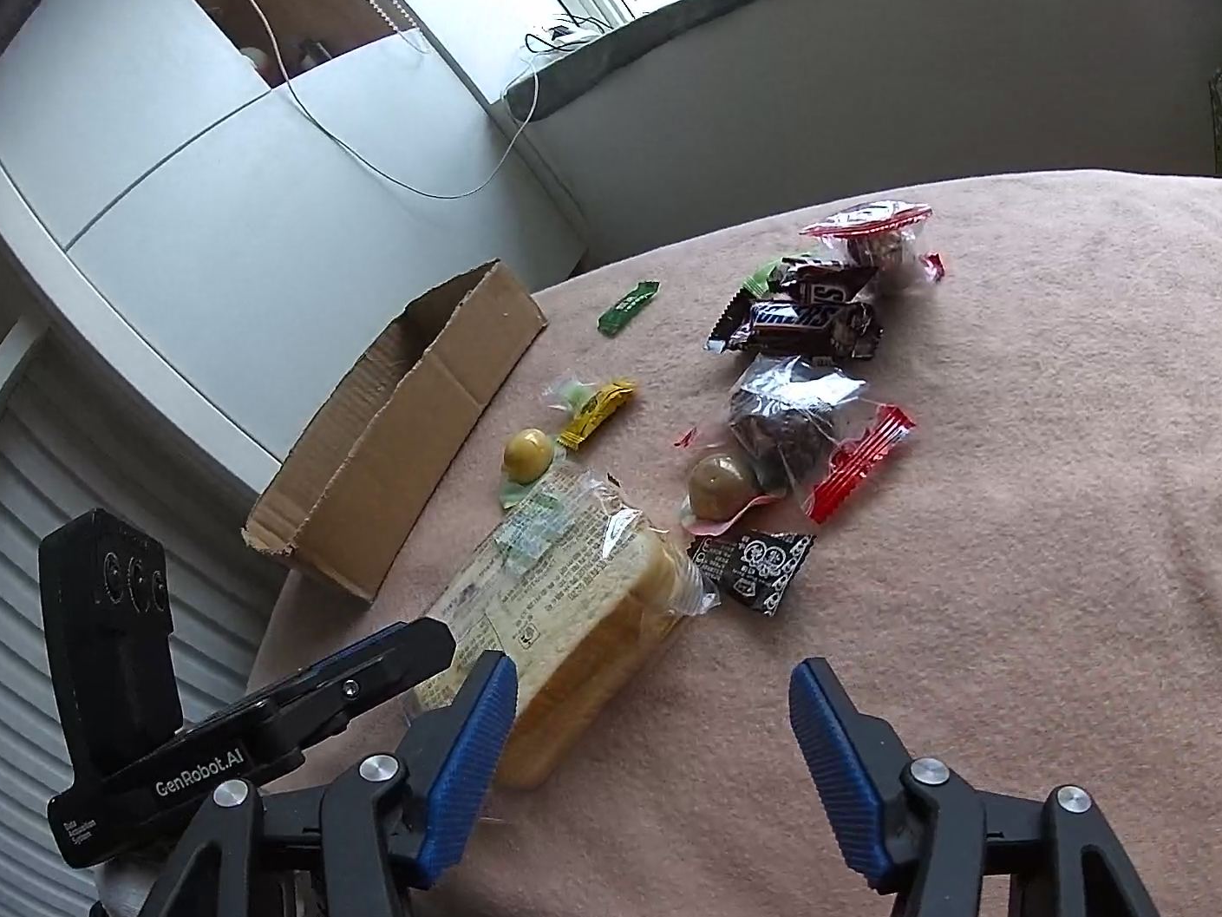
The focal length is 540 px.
The pink cloth at (1089, 576) is how far from the yellow candy at (531, 447)? Give it in m. Round it. 0.25
The green packet at (642, 294) is how far from the brown ball candy at (723, 482)? Give it in m. Round it. 0.20
Wider than 0.01 m? I mean the brown ball candy at (723, 482). yes
Camera-to-pink cloth range? Give it in m. Round it. 0.11
